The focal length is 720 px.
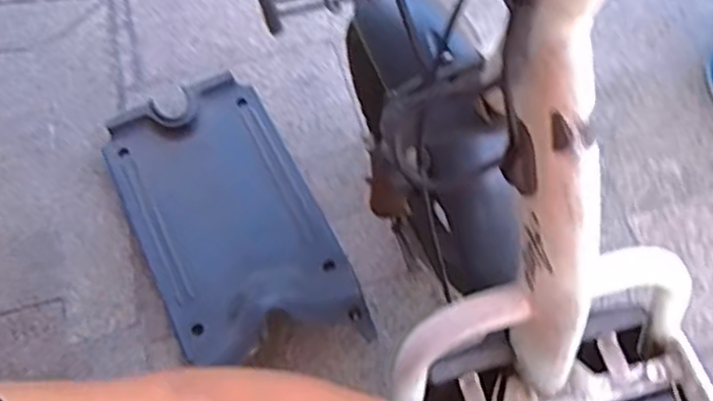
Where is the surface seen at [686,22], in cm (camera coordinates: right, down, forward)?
(48.2, -26.0, 105.1)

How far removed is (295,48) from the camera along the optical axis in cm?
106.6

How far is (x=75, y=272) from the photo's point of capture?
914 mm

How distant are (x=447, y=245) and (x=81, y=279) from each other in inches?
18.42

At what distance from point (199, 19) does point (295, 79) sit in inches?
7.33

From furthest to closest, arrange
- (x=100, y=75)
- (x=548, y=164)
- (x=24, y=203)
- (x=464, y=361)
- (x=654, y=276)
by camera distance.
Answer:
(x=100, y=75)
(x=24, y=203)
(x=464, y=361)
(x=654, y=276)
(x=548, y=164)

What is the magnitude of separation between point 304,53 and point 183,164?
24.5cm

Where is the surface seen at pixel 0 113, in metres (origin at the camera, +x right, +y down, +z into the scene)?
(-0.505, -0.124, 1.025)

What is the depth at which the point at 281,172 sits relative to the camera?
97.5 cm

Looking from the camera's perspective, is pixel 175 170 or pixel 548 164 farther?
pixel 175 170

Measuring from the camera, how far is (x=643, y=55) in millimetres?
1034

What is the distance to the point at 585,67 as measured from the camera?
0.37 meters

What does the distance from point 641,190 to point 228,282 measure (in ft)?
1.77

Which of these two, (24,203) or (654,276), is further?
(24,203)

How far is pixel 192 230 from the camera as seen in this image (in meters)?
0.95

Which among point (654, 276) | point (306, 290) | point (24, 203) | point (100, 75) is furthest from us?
point (100, 75)

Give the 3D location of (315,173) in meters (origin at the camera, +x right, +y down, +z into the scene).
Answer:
(-0.056, -0.037, 0.980)

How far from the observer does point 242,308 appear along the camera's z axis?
2.754ft

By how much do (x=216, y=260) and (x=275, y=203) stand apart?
0.11 m

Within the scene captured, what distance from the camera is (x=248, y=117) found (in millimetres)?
995

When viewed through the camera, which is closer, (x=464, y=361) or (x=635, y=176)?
(x=464, y=361)

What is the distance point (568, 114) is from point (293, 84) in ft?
2.27

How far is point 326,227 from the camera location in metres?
0.94
